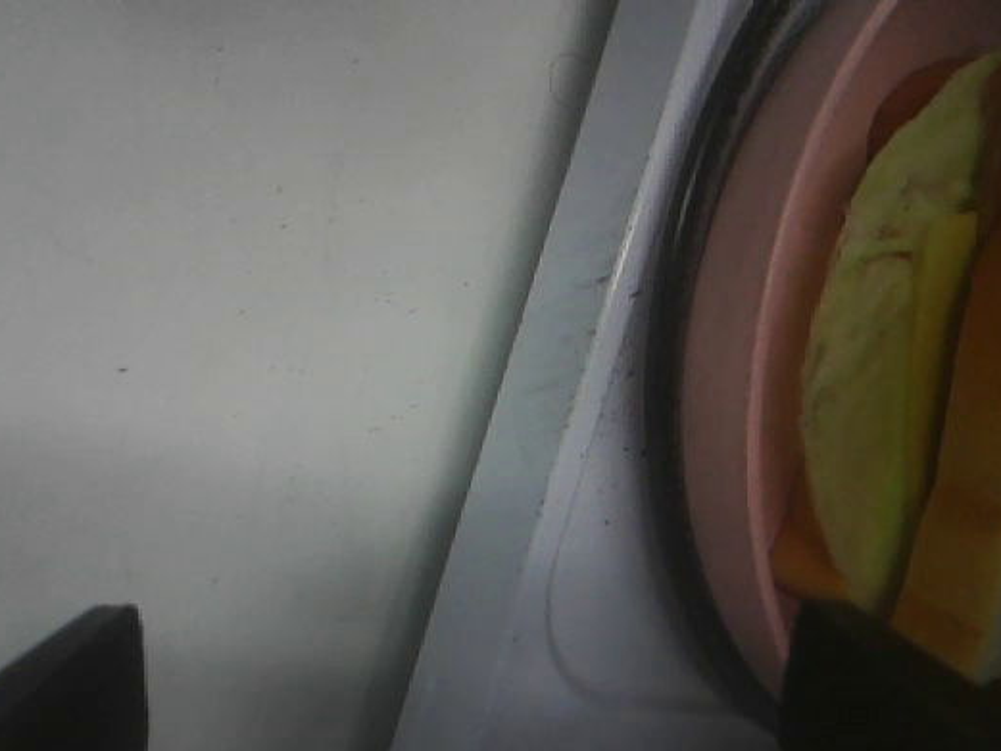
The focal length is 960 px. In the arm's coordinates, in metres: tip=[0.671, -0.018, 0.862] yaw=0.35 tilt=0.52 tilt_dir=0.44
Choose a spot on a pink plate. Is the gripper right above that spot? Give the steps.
Pink plate: pixel (798, 168)
Going straight down, the gripper lands at: (196, 417)
Offset right in the picture ~ 0.092 m
Offset up in the picture ~ 0.057 m
Picture right, in the arm's axes = (cos(yaw), sin(yaw)) = (cos(0.35), sin(0.35)) = (0.939, 0.343)
Picture up, in the arm's axes = (-sin(yaw), cos(yaw)) = (-0.343, 0.939)
Move = offset right * picture right + offset up * picture up = 0.092 * (0.939, 0.343) + 0.057 * (-0.343, 0.939) = (0.067, 0.085) m
Target = tip + move = (0.671, -0.018) + (0.067, 0.085) = (0.738, 0.067) m
Length of the move = sqrt(0.067**2 + 0.085**2) = 0.108 m
Lined up (within 0.02 m)? 0.108 >= 0.02, so no
